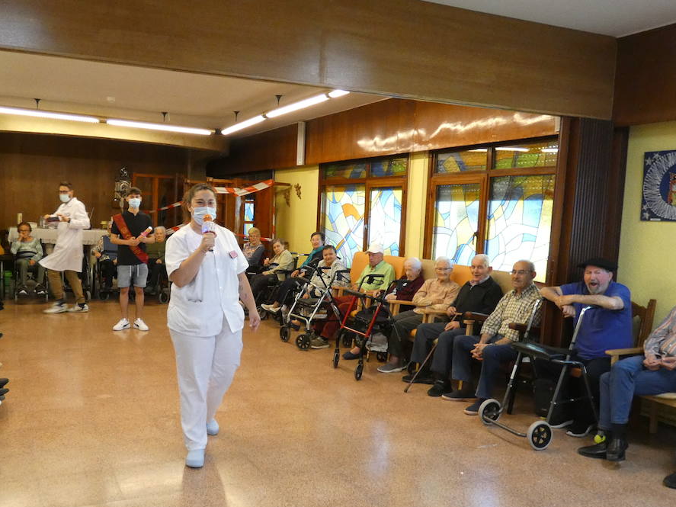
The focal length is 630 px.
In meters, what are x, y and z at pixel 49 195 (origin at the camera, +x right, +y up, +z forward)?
(-5.58, 1.13, 11.75)

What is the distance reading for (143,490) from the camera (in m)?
3.09

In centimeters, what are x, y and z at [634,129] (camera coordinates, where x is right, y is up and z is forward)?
(232, 97, 535)

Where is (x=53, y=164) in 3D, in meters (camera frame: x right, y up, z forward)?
(-5.46, 1.72, 11.72)

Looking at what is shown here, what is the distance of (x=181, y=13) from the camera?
3.60 m

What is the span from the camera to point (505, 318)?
5109mm

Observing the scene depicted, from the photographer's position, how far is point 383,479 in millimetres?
3463

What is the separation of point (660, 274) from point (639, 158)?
93 cm

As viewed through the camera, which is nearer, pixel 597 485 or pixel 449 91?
pixel 597 485

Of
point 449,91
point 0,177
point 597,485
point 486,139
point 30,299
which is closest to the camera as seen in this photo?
point 597,485

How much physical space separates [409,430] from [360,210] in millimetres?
5084

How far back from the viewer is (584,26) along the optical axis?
499 cm

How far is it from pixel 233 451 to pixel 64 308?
5.44 metres

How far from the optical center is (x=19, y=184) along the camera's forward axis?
11456 mm

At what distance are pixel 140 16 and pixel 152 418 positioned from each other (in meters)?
2.53

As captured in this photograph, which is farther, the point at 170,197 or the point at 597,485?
the point at 170,197

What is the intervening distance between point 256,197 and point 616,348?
26.0 ft

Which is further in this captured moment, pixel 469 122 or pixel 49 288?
pixel 49 288

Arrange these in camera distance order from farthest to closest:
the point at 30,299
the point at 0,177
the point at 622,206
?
the point at 0,177 → the point at 30,299 → the point at 622,206

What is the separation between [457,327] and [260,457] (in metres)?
2.27

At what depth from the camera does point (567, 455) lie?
4078mm

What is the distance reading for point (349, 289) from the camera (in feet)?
23.2

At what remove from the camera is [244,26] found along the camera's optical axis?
378 cm
